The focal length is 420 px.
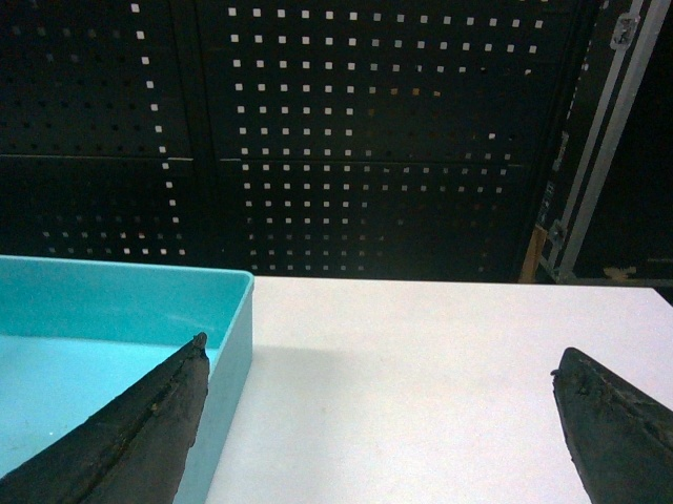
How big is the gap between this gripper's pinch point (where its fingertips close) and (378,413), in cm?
30.7

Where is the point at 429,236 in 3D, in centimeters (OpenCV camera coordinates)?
(17.2, -4.8, 85.0)

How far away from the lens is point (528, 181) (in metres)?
0.802

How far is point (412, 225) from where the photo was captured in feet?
2.745

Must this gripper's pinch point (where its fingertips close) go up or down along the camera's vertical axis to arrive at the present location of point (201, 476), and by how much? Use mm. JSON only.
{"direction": "down", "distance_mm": 128}

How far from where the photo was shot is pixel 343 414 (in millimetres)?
383

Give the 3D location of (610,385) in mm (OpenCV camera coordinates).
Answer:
(52, 25, 82)

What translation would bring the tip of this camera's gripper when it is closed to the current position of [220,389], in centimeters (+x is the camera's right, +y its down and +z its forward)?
(-10.2, 7.4, 21.4)

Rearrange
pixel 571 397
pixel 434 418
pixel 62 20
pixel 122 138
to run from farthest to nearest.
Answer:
pixel 122 138
pixel 62 20
pixel 434 418
pixel 571 397

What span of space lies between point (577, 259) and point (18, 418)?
0.854 metres

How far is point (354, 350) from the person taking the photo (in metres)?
0.451

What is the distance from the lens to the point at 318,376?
41.8 centimetres

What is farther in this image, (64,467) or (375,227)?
(375,227)

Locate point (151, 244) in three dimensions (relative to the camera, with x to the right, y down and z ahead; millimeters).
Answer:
(-388, -33, 850)

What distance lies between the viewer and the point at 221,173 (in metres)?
0.776

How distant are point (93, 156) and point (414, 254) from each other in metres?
0.635

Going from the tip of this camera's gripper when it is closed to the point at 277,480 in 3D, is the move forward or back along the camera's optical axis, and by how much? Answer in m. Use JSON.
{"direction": "forward", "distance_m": 0.226}

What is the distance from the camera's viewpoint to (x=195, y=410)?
93 millimetres

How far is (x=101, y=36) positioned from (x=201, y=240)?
1.241ft

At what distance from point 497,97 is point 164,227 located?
0.664 meters

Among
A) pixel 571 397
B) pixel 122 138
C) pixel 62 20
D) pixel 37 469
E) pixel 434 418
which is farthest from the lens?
pixel 122 138

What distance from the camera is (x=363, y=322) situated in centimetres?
48.7

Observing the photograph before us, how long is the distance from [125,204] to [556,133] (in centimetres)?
81.4

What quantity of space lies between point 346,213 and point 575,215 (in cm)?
42.3

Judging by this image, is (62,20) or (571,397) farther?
(62,20)

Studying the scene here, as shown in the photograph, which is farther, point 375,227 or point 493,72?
point 375,227

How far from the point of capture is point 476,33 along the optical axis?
0.666 metres
